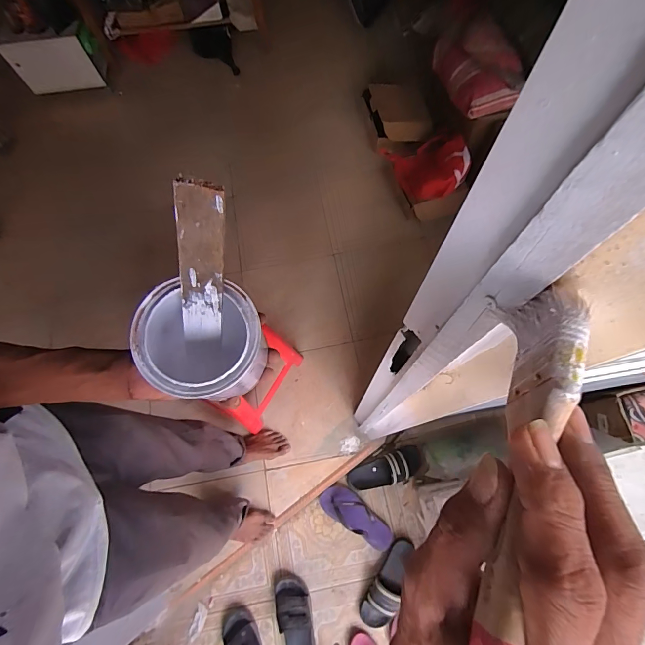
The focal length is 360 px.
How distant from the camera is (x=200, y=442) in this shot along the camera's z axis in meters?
0.85

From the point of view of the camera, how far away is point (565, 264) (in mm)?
143

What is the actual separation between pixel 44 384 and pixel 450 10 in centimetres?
191.3

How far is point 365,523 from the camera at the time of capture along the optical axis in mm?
1234

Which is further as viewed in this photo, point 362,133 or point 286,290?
point 362,133

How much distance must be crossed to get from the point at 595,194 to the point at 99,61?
9.098 feet

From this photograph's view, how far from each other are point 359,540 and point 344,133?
1.95m

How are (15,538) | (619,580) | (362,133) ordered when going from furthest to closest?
(362,133)
(15,538)
(619,580)

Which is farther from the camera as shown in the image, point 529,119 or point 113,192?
point 113,192

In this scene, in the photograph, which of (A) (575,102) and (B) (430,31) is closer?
(A) (575,102)

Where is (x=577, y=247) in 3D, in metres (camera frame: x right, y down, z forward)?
(0.094, -0.028, 0.134)

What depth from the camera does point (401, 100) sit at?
5.285ft

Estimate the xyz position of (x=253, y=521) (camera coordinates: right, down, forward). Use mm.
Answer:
(-227, 651, 1187)

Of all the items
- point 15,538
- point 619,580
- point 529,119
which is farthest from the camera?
point 15,538

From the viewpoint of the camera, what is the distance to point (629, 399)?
1.18m

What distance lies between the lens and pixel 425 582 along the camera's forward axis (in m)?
0.14

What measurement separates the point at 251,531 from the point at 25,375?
3.337ft

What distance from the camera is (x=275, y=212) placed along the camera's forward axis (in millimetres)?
1723

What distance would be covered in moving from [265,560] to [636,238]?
1.42m

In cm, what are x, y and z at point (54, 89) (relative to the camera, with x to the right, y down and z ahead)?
(-149.6, -129.8, 202.6)

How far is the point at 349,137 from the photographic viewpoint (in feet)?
6.55

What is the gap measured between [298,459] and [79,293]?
165.2 centimetres

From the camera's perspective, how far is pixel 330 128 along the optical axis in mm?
2043
